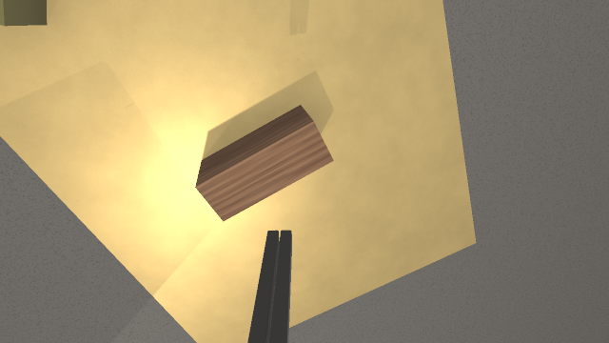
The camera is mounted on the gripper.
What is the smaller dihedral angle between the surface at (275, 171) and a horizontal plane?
0 deg
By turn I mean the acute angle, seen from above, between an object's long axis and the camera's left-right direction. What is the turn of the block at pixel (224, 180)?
27 deg
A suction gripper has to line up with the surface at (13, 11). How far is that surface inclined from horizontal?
90 deg
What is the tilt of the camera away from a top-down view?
28 deg
